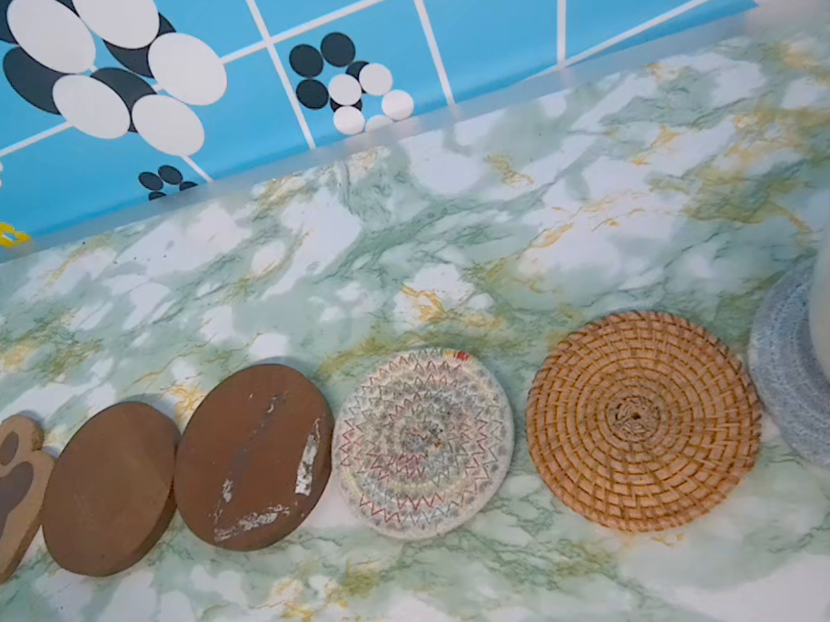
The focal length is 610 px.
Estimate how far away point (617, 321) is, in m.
0.320
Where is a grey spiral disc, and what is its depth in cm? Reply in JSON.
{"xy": [795, 391], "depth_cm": 27.7}
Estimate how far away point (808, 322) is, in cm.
28.6
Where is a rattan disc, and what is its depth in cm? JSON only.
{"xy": [642, 420], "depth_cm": 29.6}
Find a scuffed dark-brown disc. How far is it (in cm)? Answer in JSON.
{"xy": [253, 454], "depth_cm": 36.6}
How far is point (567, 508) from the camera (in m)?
0.298
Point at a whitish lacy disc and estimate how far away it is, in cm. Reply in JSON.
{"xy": [421, 439], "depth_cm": 33.4}
